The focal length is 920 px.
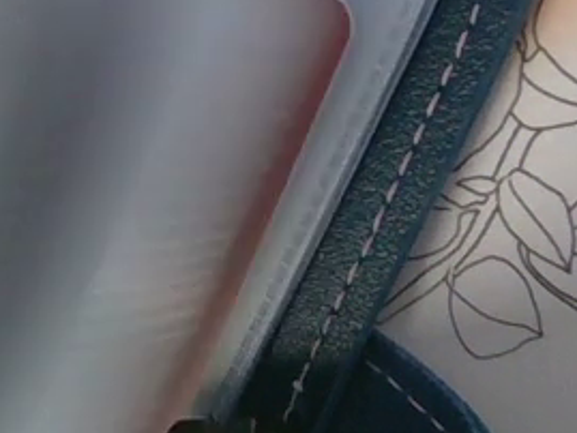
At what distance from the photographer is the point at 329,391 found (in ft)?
0.303

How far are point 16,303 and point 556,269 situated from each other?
0.189 feet

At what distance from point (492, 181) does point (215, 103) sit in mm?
26

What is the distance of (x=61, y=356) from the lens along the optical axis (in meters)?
0.101

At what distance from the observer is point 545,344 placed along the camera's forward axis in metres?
0.086

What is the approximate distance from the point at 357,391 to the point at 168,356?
2.0 centimetres

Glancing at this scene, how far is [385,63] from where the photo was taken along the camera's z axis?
0.265 feet

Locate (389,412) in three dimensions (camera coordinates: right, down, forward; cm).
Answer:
(0.9, 1.9, 9.2)

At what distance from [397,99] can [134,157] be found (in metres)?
0.027

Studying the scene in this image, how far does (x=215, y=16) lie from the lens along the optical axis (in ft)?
0.277

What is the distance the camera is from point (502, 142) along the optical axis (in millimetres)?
84

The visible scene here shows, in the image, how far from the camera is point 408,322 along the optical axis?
9.2 centimetres

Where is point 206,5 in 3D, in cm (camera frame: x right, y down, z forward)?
(-0.8, -2.0, 8.4)

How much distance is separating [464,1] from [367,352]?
3.5 cm

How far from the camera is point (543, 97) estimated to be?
81mm

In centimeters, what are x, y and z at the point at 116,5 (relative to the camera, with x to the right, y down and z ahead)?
(-1.7, -2.1, 8.9)

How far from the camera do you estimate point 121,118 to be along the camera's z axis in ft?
0.299
